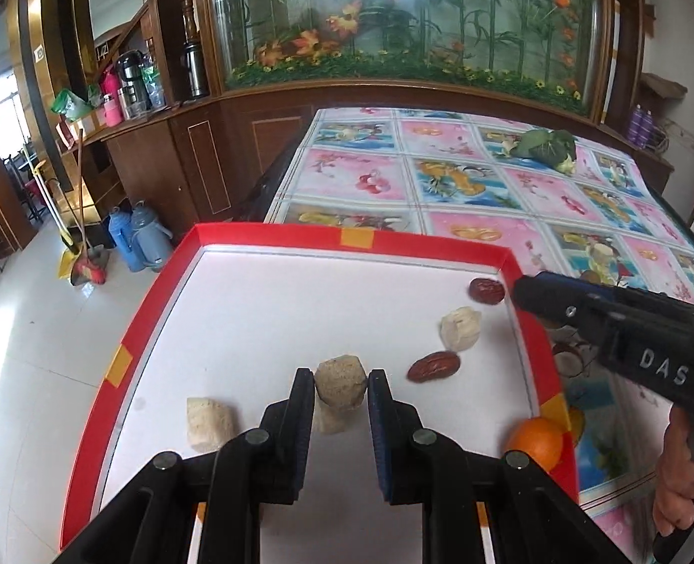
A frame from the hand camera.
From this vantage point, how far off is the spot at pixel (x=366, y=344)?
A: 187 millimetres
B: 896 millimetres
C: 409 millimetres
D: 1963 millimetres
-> A
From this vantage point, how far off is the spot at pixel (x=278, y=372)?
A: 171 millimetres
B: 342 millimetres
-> A
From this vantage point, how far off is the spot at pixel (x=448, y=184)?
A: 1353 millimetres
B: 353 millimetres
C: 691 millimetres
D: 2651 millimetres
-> B
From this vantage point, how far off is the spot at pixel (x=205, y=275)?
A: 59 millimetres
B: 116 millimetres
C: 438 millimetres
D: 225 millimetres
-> D
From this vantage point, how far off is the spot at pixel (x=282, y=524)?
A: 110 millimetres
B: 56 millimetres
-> A
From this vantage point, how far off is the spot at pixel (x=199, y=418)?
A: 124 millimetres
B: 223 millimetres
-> A
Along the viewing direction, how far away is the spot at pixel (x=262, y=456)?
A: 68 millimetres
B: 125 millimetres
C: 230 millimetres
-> A
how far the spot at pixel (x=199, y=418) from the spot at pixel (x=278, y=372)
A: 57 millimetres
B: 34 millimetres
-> A
